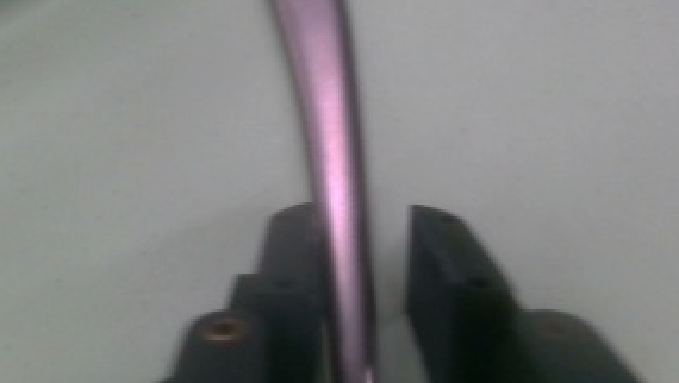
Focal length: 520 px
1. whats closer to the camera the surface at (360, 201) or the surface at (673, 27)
surface at (360, 201)
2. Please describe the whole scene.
A shiny, pinkish-purple strip that looks like metal runs from the top of the picture down between two dark gripper fingers. Behind it is a plain, pale grey surface. The picture is rather blurry.
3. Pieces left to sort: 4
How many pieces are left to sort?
4 pieces
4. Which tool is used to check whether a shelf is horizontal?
A spirit level
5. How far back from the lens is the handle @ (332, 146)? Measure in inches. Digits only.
4
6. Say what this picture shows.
It is a blurry close-up of a long, thin, shiny purplish object between the dark fingers of a gripper, against a light grey background.
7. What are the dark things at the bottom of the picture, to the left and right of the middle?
Gripper fingers
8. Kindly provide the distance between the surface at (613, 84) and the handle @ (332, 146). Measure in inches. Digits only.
3
